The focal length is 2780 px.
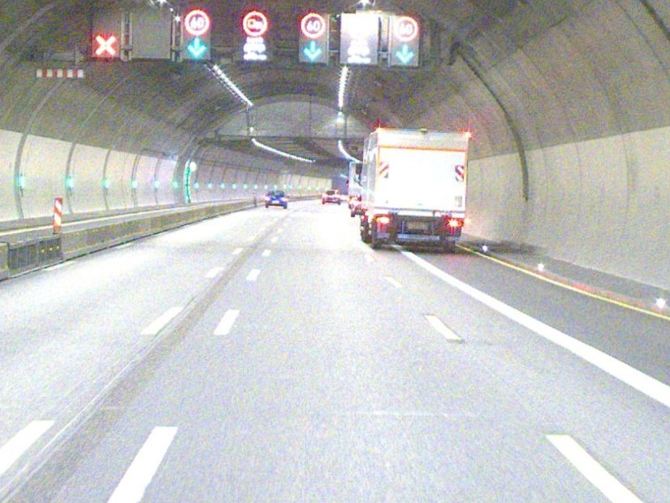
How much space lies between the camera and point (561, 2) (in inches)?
2358

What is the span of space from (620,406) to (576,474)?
203 inches

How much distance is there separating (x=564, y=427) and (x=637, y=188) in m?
44.3

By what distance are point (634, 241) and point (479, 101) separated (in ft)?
52.5

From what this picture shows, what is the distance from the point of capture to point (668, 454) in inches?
658

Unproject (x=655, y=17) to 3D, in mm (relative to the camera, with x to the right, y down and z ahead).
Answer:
(5694, -4120, 49360)

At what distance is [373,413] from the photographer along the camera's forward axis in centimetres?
1929

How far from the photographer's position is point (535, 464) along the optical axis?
15876 mm

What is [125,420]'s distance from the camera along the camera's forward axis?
18.4 meters

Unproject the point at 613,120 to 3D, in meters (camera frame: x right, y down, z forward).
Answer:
(6.55, -3.06, 65.45)

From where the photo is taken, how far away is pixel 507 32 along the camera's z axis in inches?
2955

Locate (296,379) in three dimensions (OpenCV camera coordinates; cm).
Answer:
(-30, 102, 2229)

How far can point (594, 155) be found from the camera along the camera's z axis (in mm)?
71798

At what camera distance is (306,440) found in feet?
56.2

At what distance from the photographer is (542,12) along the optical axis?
2543 inches
